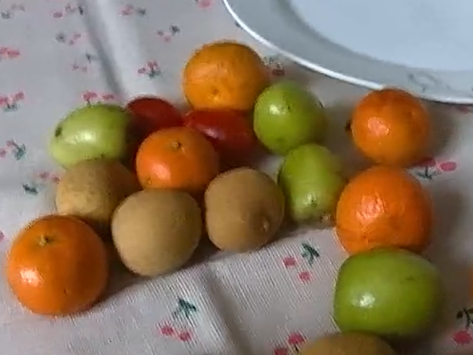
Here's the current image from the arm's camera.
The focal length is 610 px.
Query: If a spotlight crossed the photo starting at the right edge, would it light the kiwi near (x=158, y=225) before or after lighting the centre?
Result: After
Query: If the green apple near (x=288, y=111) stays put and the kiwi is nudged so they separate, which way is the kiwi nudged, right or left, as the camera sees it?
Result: Left
